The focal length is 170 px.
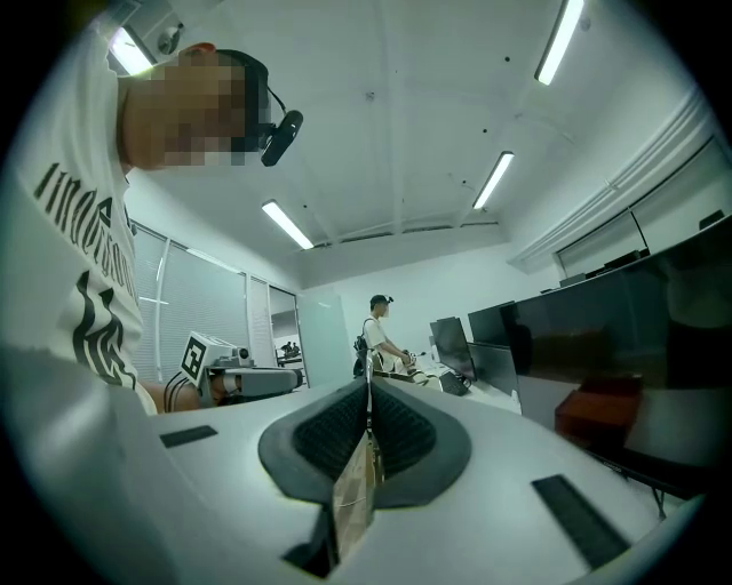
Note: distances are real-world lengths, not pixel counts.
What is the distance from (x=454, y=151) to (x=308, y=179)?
2300mm

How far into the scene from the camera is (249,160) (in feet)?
5.758

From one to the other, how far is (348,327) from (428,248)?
8.016 feet

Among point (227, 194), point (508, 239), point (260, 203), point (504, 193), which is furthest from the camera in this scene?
point (508, 239)

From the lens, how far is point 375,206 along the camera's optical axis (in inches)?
124.88

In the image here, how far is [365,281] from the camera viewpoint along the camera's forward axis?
3628 mm

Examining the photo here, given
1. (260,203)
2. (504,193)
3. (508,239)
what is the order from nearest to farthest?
(260,203) → (504,193) → (508,239)

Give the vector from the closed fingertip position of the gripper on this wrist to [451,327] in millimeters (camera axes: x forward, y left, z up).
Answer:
(891, -514, -155)

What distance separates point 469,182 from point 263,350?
4487 millimetres

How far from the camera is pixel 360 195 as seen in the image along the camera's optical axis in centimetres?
285.8

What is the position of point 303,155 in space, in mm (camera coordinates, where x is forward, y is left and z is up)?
(1912, 896, 1892)

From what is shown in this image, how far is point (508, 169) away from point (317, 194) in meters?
3.476

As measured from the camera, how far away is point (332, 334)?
338.3cm

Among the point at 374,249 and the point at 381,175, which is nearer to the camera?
the point at 381,175

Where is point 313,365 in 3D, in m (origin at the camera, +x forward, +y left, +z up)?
(3.227, 1.103, -1.431)

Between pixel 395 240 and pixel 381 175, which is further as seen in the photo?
pixel 395 240

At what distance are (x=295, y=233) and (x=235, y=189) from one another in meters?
1.288

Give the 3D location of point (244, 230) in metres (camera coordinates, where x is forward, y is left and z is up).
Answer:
(2.258, 1.944, 0.991)

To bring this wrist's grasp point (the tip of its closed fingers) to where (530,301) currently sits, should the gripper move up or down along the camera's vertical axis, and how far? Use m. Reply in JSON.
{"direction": "up", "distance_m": 0.037}

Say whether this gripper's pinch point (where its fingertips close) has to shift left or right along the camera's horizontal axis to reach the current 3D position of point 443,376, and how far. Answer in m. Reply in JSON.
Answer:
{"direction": "right", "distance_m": 0.605}

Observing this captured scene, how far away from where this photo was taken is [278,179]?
7.268ft

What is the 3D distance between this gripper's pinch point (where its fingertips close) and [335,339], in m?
3.417

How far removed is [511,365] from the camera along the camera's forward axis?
62.0cm

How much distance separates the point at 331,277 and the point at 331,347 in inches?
59.86

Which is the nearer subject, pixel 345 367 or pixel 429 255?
pixel 345 367

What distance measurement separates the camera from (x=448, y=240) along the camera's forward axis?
3692 mm

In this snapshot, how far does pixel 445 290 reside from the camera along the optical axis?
3.359 meters
